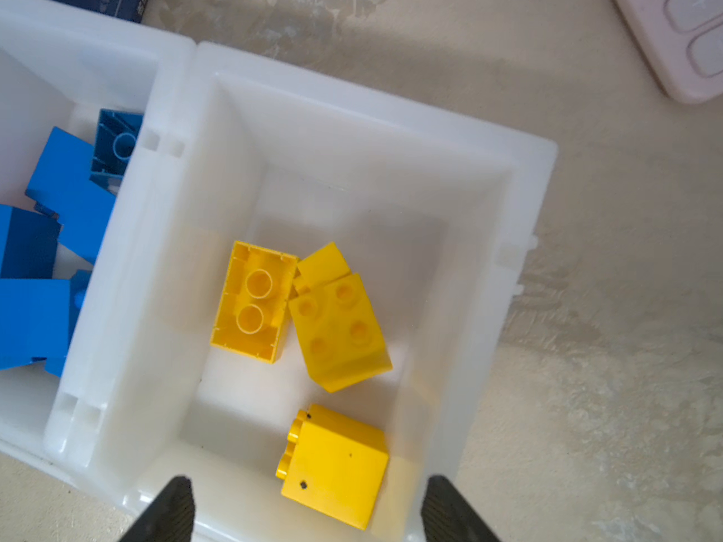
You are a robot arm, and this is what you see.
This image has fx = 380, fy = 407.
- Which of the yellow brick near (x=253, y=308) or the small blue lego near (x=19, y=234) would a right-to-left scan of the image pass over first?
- the yellow brick
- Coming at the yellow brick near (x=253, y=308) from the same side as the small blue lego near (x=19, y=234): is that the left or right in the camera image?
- left
